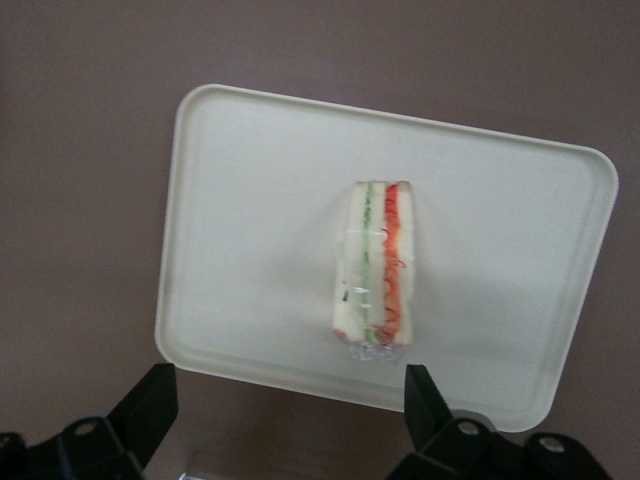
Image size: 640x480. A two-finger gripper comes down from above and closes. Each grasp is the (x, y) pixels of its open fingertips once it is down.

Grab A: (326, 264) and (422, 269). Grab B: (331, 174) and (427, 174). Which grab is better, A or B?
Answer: A

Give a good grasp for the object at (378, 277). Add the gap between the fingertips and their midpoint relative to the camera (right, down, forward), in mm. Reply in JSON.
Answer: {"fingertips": [[326, 262], [423, 266]], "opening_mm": 83, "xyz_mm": [44, 17, 332]}

